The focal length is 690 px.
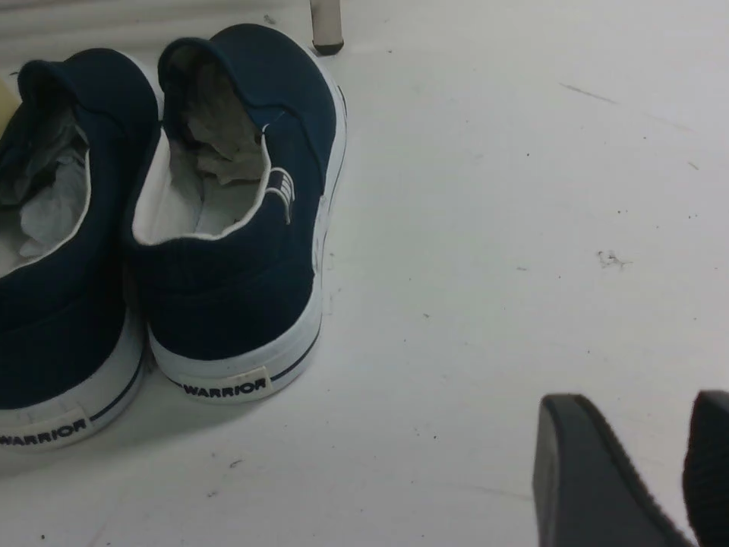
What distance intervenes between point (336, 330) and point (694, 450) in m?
0.20

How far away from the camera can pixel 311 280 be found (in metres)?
0.28

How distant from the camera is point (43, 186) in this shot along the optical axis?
309 mm

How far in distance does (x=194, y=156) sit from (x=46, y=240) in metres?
0.08

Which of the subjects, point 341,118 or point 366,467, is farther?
point 341,118

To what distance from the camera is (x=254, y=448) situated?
263 mm

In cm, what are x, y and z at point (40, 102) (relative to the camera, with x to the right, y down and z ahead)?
(-14.3, -7.5, 30.2)

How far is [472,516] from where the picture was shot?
239mm

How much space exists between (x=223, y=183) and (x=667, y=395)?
0.22m

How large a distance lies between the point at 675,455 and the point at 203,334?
177mm

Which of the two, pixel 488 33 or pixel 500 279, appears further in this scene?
pixel 488 33

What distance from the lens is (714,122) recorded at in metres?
0.40

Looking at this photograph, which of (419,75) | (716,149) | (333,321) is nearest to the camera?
(333,321)

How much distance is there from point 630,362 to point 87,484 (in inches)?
8.58

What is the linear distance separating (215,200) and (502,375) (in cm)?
16.2

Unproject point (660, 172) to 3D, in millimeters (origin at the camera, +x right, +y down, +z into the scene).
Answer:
(156, -53, 369)

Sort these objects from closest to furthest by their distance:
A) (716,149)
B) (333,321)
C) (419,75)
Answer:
(333,321), (716,149), (419,75)

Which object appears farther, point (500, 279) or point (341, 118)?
point (341, 118)

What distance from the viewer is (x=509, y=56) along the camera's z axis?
0.47m

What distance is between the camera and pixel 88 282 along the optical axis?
0.24 m

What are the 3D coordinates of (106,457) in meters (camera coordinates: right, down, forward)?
(-0.100, 0.071, 0.264)

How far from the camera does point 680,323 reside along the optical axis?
29.6cm

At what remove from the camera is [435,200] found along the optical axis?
36.5cm
